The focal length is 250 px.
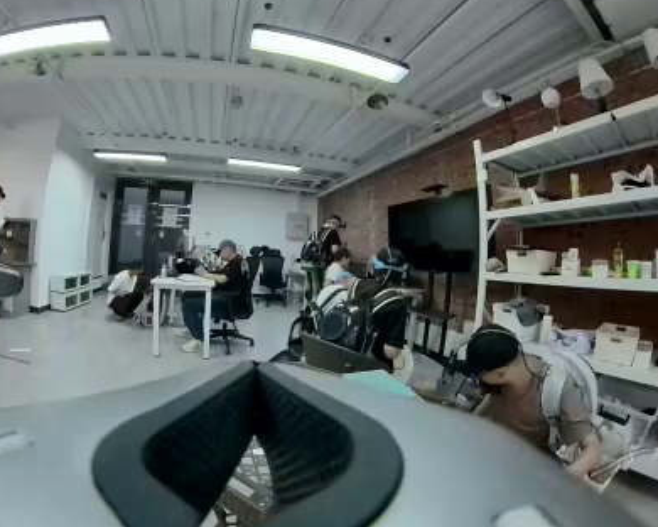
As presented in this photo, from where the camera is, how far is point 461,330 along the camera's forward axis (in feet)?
8.737

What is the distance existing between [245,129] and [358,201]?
231.2cm

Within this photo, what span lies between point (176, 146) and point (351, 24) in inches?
126.70

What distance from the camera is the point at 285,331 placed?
355.9 centimetres

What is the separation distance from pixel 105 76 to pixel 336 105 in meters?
2.564

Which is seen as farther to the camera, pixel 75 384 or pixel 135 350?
pixel 135 350

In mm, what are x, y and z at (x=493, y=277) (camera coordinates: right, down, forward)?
(1156, 113, 1745)

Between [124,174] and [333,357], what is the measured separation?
17.988ft

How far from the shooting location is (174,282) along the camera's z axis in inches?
82.19

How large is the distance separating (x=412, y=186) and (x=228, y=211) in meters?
3.446

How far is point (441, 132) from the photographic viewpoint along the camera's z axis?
273.7cm

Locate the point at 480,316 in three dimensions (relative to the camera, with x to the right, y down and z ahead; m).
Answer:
(1.110, 0.391, 1.835)

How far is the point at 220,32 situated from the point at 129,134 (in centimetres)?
275.3

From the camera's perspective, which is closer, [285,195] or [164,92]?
[164,92]

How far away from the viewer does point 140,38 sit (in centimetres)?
128.0

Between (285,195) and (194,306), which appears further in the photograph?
(285,195)

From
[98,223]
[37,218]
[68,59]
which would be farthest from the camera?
[98,223]

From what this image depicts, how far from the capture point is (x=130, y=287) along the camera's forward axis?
107.61 inches

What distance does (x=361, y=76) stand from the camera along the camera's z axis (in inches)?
89.62

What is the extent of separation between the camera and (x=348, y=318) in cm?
136.9

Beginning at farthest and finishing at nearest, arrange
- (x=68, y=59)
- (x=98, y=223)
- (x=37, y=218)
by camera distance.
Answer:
(x=98, y=223) → (x=37, y=218) → (x=68, y=59)

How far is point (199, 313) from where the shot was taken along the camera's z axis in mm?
2323

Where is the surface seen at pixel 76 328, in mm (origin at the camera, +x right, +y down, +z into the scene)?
(-2875, 874, 2036)
